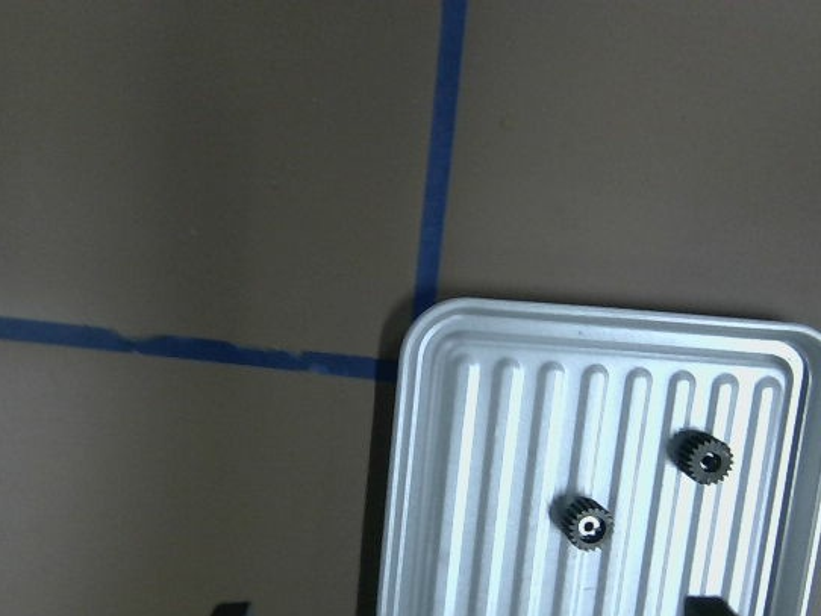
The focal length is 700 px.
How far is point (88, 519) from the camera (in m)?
0.32
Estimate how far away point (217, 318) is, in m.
0.31
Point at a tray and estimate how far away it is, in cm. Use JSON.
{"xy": [606, 318], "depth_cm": 31.1}
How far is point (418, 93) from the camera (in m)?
0.30
